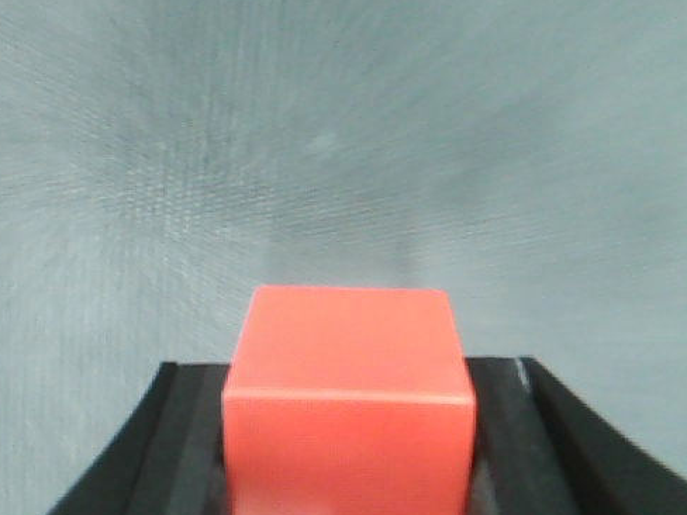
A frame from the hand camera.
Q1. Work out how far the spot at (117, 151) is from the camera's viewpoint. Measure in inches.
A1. about 7.0 in

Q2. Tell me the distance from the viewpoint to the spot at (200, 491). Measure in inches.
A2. about 3.3 in

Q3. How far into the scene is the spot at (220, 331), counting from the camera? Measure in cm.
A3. about 19.1 cm

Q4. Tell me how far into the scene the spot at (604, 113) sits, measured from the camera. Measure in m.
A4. about 0.170 m

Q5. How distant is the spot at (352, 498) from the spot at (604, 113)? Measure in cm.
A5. about 11.7 cm

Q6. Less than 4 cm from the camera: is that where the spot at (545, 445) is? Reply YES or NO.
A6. NO

